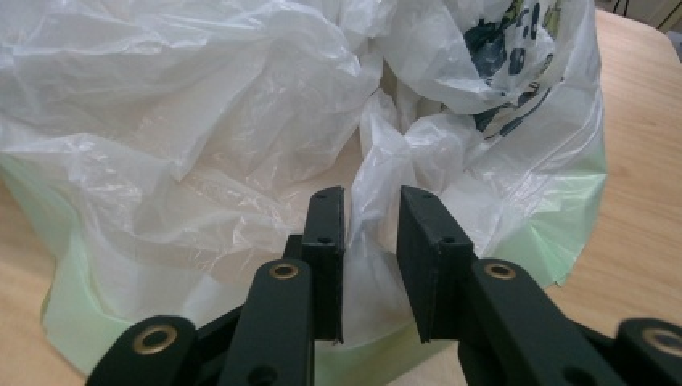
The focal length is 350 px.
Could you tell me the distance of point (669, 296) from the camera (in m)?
0.144

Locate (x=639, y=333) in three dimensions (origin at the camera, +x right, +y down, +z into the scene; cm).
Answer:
(4.7, 2.2, 5.4)

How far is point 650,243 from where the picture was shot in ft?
0.523

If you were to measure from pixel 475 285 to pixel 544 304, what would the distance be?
12 millimetres

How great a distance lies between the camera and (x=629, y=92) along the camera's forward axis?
0.242 meters

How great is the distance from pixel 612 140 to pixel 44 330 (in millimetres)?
271

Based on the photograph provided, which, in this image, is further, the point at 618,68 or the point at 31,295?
the point at 618,68

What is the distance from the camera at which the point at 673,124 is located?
0.736ft

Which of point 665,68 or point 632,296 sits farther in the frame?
point 665,68

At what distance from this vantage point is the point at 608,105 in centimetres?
22.7

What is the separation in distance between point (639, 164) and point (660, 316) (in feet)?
0.310

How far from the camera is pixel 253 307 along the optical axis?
0.198 ft

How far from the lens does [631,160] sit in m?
0.195

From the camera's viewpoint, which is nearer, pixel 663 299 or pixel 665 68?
pixel 663 299

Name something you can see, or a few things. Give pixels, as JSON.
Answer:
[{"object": "bag", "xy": [200, 121]}]

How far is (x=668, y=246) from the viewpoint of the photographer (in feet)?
0.526

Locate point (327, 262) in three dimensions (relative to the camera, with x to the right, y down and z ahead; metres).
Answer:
(-0.003, 0.015, 0.076)

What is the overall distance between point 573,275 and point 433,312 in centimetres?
9.3
